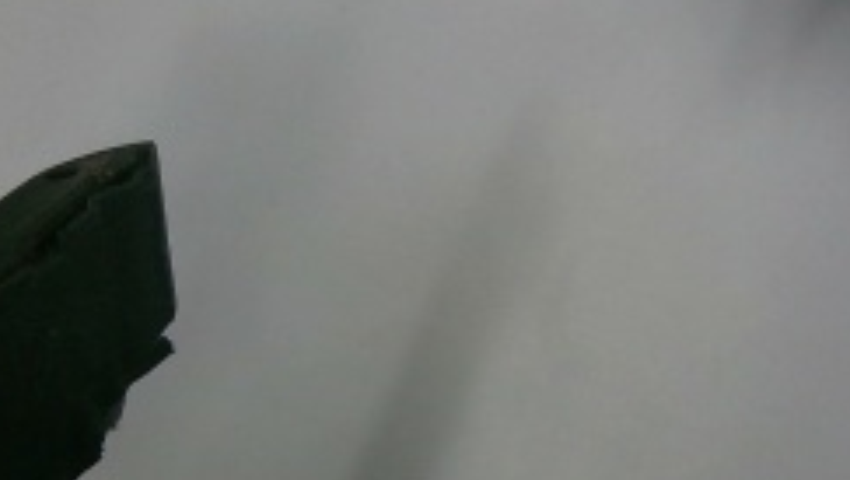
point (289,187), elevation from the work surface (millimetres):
0
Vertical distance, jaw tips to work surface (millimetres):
125
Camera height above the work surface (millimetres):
232
